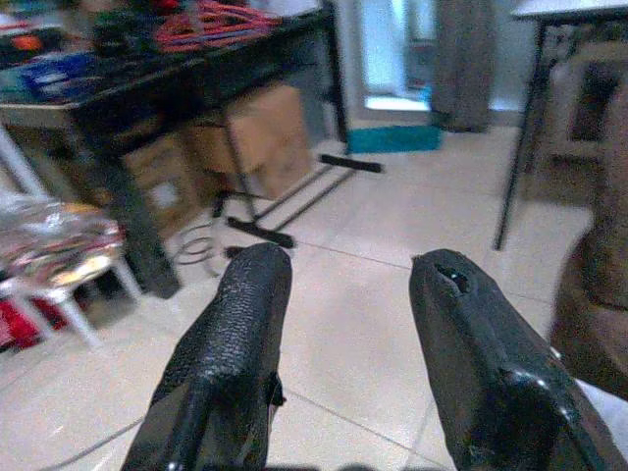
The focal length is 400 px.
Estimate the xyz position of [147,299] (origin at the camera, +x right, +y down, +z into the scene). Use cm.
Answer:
(-59.6, 22.1, 137.6)

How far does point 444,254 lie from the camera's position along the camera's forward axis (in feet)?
0.296

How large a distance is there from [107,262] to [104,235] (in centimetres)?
8.6

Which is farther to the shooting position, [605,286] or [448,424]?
[605,286]

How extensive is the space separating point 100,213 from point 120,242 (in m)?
0.105

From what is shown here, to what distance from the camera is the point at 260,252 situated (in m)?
0.093

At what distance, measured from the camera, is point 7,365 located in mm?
1240

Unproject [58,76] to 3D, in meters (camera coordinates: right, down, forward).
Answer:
(-0.836, -0.510, 1.264)

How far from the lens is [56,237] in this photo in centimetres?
107.9

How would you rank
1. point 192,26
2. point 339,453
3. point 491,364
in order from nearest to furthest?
point 491,364 → point 339,453 → point 192,26

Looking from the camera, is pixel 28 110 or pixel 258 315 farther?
pixel 28 110

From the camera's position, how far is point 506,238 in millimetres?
1357

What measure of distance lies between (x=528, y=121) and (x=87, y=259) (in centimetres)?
125.7

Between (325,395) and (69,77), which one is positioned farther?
(69,77)

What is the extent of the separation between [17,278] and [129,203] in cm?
36.5

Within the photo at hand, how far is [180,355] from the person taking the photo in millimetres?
68

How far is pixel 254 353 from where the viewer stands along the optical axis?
2.42 inches

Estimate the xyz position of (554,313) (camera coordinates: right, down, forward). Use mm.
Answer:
(441, 146, 752)

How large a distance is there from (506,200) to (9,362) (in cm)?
159.8

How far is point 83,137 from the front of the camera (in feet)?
3.461

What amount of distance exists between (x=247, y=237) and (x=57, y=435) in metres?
0.843

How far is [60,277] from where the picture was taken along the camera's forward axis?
3.636 feet

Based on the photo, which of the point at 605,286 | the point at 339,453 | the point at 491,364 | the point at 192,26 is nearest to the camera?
the point at 491,364
